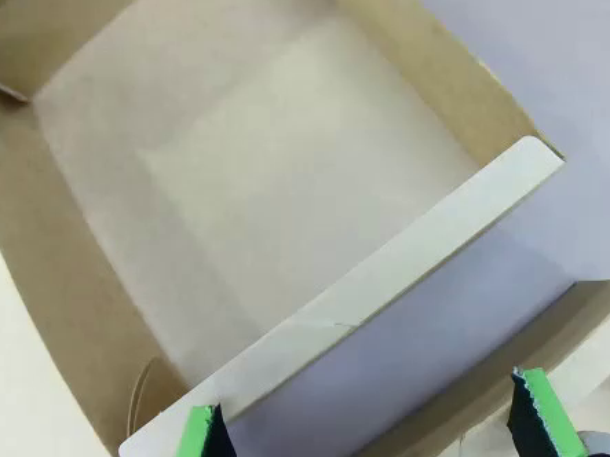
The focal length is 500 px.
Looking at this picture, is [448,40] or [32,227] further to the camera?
[32,227]

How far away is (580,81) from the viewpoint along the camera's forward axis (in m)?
0.233

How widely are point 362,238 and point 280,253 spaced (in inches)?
1.64

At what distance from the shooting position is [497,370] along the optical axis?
175mm

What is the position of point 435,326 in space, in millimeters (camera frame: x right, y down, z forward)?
(62, 47, 229)

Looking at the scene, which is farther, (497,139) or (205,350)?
(205,350)

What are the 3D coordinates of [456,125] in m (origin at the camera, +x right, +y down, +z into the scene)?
(0.072, -0.050, 0.229)

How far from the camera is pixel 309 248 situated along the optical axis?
245 mm

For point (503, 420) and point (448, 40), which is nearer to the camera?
point (503, 420)

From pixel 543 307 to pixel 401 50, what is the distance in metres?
0.141

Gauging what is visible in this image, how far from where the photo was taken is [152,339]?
252 millimetres

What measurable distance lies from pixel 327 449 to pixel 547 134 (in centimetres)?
19.5

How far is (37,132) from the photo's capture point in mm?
286

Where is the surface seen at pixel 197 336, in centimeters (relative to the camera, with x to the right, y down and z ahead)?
(-5.6, 5.5, 25.0)

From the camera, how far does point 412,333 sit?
0.755 ft

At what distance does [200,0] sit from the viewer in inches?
11.08

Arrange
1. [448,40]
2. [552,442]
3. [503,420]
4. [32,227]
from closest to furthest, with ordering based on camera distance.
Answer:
[552,442] → [503,420] → [448,40] → [32,227]

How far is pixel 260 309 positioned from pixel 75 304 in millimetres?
91

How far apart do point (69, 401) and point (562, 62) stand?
0.935ft

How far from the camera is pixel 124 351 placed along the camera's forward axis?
22.2 centimetres

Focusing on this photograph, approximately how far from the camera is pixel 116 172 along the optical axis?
0.273 meters

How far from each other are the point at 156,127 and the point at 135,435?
0.175m

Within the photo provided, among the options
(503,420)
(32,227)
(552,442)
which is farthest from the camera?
(32,227)
